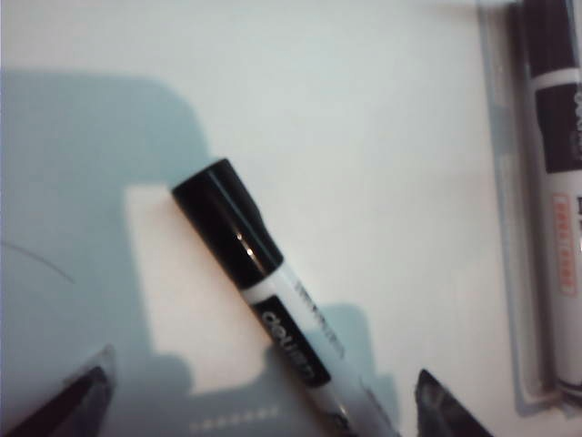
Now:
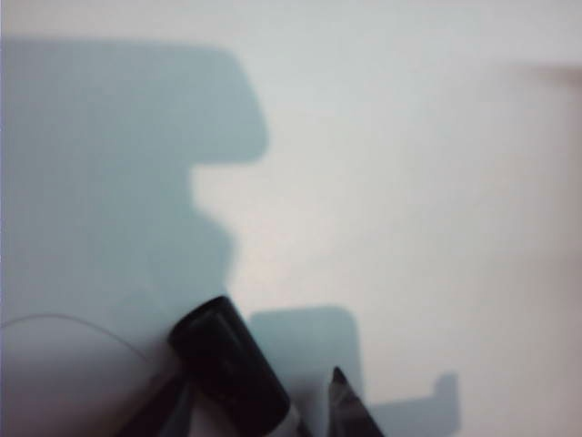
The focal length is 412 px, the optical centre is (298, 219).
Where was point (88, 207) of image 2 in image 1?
[30, 148]
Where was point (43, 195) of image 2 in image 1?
out of view
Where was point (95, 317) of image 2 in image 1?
[41, 248]
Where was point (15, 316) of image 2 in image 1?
out of view
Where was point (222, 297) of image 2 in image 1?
moved
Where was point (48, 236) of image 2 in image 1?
out of view
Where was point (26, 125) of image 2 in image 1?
out of view
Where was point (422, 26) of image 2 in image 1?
out of view
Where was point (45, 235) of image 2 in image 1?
out of view
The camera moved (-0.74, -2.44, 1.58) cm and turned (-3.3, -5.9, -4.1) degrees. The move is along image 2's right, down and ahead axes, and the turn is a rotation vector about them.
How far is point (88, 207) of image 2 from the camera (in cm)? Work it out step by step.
In image 1: (30, 148)
Lens distortion: small
Corrected for the turn = (30, 148) rotated by (3.3, 5.9, 4.1) degrees = (90, 111)
Disparity in y = 111 - 207 = -96 px
Pixels from centre = 111 - 219 = -108 px
Depth = (focal length * move down - pixels from centre * move ahead) / disparity = (412 * (-2.44) - (-108) * 1.58) / (-96) = (-1005.28 - (-170.64)) / (-96) = -834.64 / (-96) = 8.7 cm
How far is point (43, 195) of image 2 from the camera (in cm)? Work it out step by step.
In image 1: out of view, so can't triangulate
Depth: about 8.7 cm
